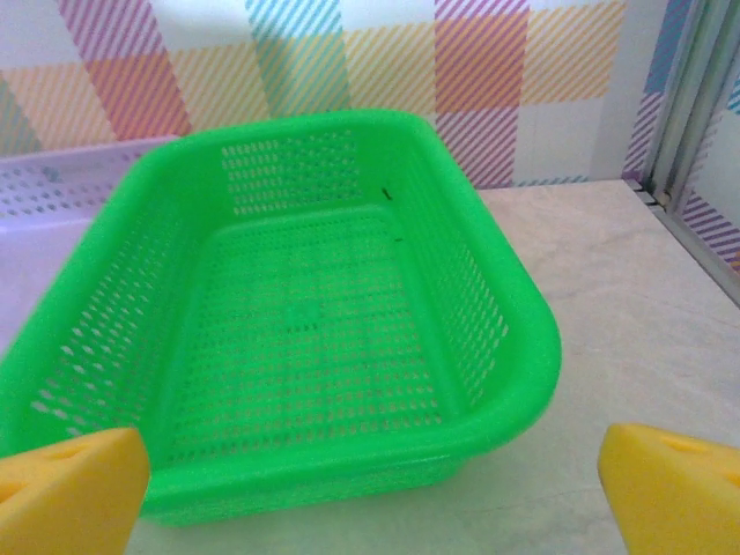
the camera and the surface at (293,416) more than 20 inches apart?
No

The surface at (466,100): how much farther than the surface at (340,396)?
Roughly 6.9 inches

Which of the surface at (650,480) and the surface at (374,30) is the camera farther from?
The surface at (374,30)

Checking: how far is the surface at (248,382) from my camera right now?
Roughly 12.4 inches

